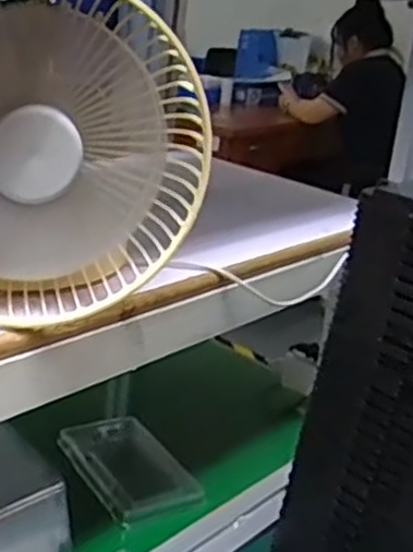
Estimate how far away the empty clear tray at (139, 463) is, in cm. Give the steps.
Endpoints: (58, 436), (204, 496)
Actual span ≈ 14.5 cm
Span in pixels = √((204 − 58)² + (496 − 436)²) = 158 px
Focal length ≈ 760 px
Distance from the camera = focal length × actual span / span in pixels = 760 × 14.5 / 158 = 69.7 cm
